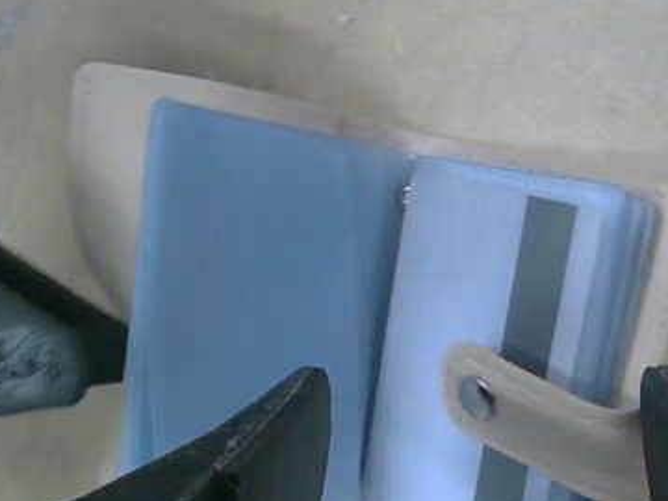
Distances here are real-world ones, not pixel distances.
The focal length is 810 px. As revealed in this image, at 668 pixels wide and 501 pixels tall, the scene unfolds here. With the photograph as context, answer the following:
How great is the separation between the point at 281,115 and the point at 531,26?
0.074 m

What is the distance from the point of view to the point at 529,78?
0.187 meters

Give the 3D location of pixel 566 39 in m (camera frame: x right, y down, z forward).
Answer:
(0.053, -0.048, 0.181)

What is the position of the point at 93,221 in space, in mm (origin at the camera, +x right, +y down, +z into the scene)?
(-74, -8, 273)

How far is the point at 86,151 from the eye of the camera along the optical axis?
0.274m

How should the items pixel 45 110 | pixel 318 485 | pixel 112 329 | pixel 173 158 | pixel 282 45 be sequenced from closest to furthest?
pixel 318 485
pixel 173 158
pixel 112 329
pixel 282 45
pixel 45 110

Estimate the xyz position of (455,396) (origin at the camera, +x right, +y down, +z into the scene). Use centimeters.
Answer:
(2.6, 3.1, 17.1)

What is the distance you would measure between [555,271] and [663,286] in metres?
0.022

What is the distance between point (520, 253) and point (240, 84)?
0.109 meters

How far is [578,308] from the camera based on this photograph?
0.512 feet

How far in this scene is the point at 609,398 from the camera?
0.157 metres

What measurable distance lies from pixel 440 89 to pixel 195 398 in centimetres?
9.3

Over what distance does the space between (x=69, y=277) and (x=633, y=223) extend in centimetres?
19.5

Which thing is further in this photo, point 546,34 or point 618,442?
point 546,34

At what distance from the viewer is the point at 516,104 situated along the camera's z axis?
0.188 metres

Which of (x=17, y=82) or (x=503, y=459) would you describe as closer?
(x=503, y=459)

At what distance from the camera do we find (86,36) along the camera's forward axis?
280 mm

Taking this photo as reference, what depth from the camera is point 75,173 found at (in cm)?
28.0

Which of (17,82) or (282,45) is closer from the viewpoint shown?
(282,45)

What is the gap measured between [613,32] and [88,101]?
0.550 ft

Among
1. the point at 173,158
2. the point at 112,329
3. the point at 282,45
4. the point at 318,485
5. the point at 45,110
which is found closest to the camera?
the point at 318,485

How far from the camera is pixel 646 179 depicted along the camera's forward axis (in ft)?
0.554

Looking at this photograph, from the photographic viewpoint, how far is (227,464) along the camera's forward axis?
99 mm
